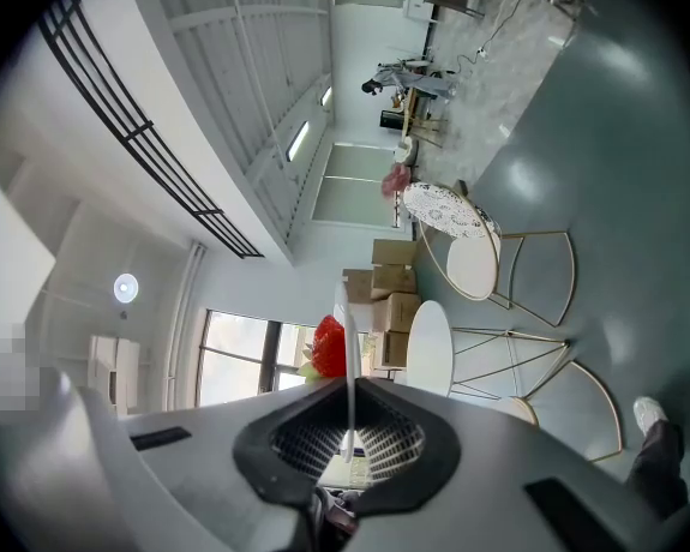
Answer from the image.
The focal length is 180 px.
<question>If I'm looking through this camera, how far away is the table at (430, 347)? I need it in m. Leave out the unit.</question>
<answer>0.70</answer>
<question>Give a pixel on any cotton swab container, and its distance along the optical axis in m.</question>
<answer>No cotton swab container in this image.</answer>
